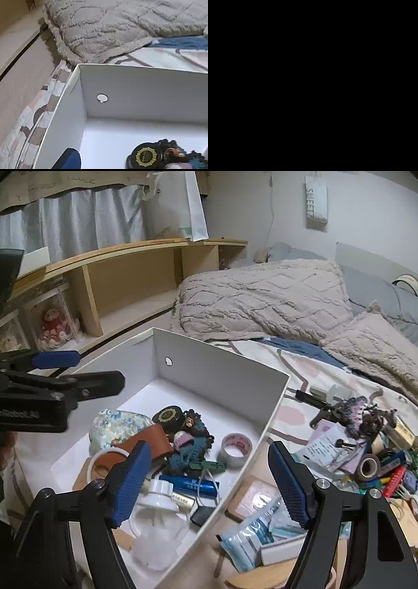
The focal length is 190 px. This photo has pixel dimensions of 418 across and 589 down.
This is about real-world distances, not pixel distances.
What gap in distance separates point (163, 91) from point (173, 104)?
1.29 inches

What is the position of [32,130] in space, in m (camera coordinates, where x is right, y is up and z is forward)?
(-0.132, -0.077, 0.314)

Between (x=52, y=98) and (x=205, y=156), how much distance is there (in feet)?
0.98

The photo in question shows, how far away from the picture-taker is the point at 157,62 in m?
0.47

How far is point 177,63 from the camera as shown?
452mm

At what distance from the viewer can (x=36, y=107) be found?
0.36m

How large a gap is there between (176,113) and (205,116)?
2.19 inches

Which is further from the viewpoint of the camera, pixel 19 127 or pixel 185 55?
pixel 185 55

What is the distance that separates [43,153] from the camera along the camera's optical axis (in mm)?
175

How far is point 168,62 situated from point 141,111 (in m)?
0.20

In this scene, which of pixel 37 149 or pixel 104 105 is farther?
pixel 104 105

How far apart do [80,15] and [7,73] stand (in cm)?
27.1

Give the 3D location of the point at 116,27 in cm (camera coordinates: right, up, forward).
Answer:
(2.9, 15.1, 48.8)

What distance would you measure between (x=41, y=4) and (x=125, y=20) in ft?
2.20

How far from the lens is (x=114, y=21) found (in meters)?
0.49

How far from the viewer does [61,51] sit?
475mm

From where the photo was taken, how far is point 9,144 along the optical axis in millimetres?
297

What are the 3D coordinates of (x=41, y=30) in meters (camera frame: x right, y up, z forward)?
(-0.250, 0.207, 0.686)

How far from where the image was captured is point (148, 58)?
0.48 meters

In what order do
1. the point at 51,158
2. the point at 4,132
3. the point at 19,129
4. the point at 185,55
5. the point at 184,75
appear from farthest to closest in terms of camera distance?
the point at 185,55 > the point at 4,132 > the point at 19,129 > the point at 184,75 > the point at 51,158

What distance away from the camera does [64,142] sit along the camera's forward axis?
0.762ft

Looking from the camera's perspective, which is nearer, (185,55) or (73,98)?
(73,98)

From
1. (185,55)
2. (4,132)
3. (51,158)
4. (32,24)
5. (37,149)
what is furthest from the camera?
(32,24)
